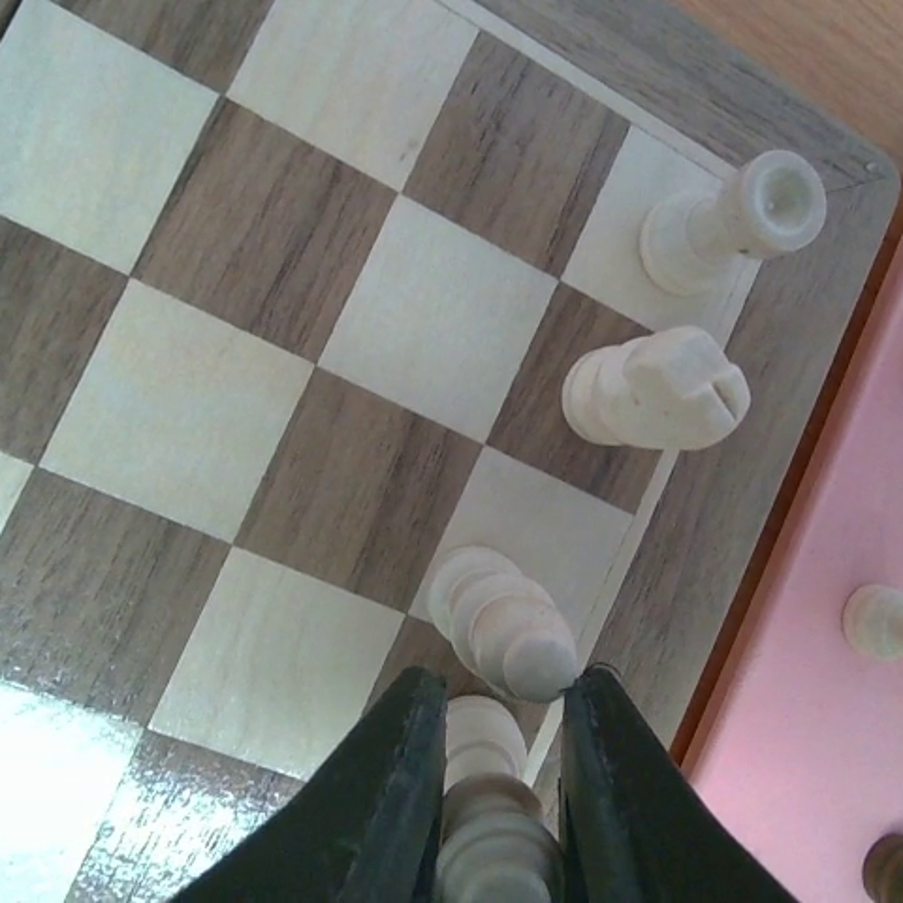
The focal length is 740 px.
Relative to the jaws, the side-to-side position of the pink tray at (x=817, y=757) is 70 mm to the right.
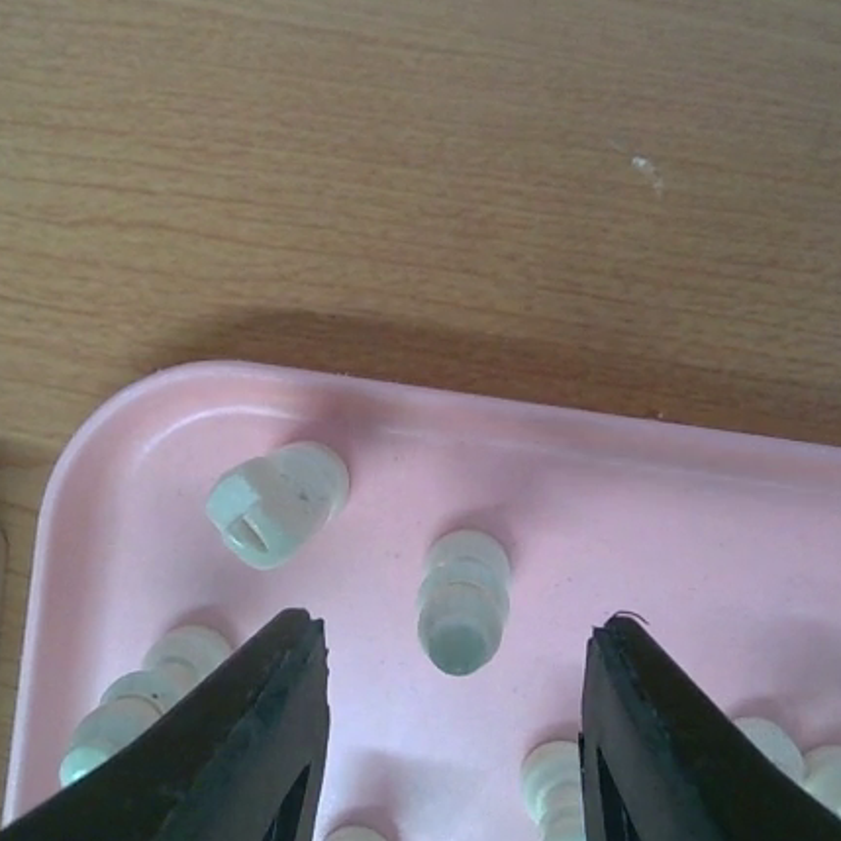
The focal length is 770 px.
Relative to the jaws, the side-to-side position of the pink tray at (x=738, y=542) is 52 mm to the right.
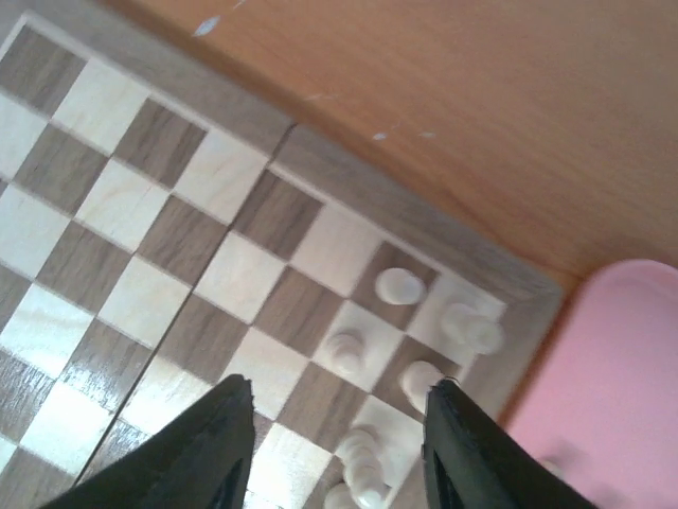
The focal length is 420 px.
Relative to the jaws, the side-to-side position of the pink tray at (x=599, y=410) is 130 mm to the right.
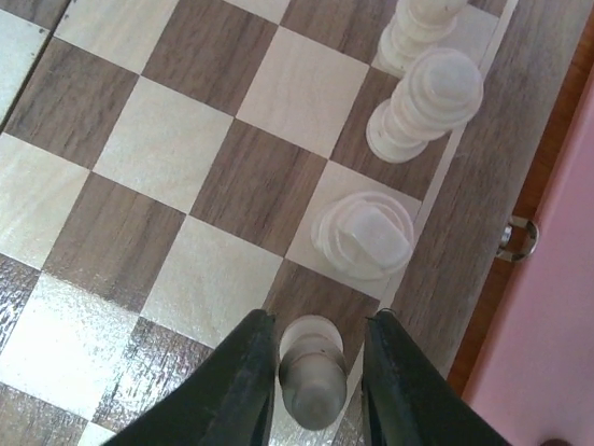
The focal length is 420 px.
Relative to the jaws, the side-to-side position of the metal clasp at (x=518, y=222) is 62 mm to the right.
